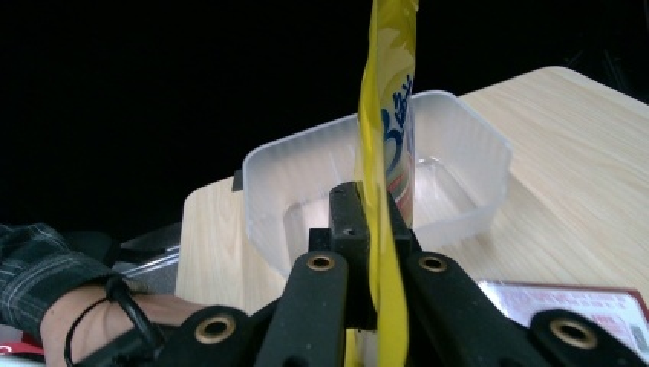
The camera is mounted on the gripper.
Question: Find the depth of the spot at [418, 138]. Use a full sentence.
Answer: From the lens, the spot at [418, 138] is about 40.1 cm away.

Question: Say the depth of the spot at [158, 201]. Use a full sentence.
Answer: The spot at [158, 201] sits 107.6 cm from the camera.

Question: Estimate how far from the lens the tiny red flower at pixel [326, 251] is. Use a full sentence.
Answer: This photo doesn't show any tiny red flower.

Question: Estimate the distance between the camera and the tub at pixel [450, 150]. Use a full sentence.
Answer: The camera's distance to the tub at pixel [450, 150] comes out to 38.7 cm.

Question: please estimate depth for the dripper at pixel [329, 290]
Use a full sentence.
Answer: I can't spot any dripper.

